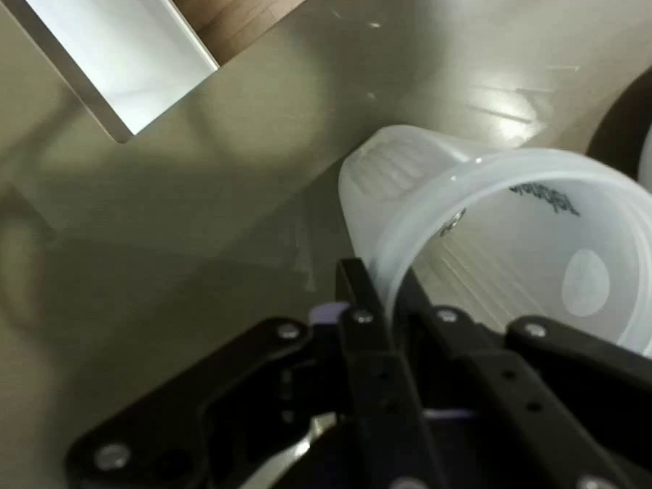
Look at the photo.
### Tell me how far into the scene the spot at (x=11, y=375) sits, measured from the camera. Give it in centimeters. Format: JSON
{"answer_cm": 35.6}

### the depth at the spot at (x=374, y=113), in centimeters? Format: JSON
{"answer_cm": 31.9}

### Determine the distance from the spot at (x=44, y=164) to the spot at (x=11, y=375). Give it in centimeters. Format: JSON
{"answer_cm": 15.4}

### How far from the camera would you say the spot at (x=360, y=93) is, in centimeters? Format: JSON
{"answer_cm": 31.5}

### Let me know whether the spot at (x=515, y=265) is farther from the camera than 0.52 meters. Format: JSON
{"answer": false}

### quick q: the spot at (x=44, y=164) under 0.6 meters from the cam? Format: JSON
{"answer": true}

